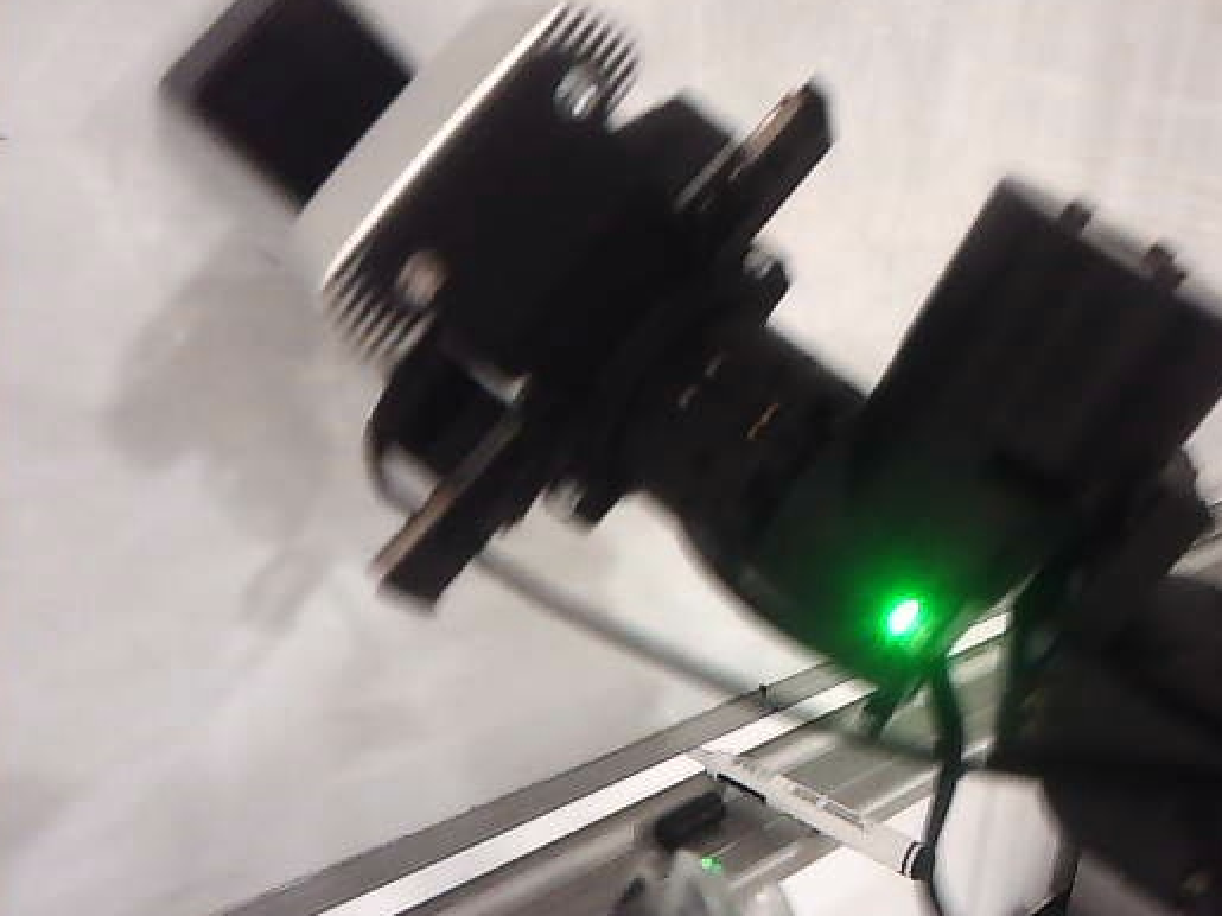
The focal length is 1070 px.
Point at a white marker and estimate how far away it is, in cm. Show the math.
Pixel: (860, 834)
Edge pixels: (696, 750), (914, 859)
Size in pixels = sqrt((914 - 696)^2 + (859 - 750)^2) = 244 px
True size ≈ 11.5 cm
Distance = focal length * true size / size in pixels = 1070 * 11.5 / 244 = 50.4 cm
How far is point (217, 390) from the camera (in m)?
0.318
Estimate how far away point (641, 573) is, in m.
0.459
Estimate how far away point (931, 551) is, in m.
0.232
